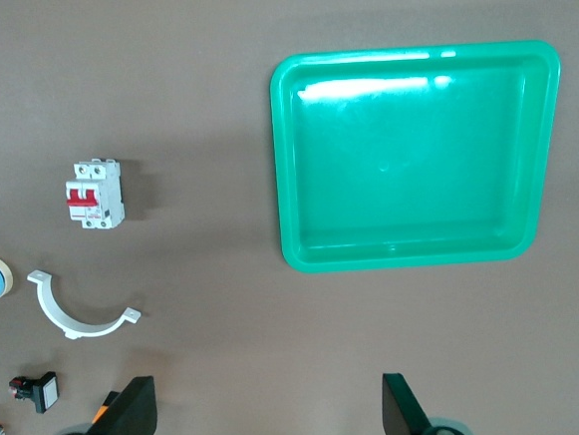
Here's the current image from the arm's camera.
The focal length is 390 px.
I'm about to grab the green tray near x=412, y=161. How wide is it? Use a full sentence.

In reality, the green tray near x=412, y=161 is 334 mm wide.

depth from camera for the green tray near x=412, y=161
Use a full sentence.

Along the camera's viewing axis, the green tray near x=412, y=161 is 491 mm out.

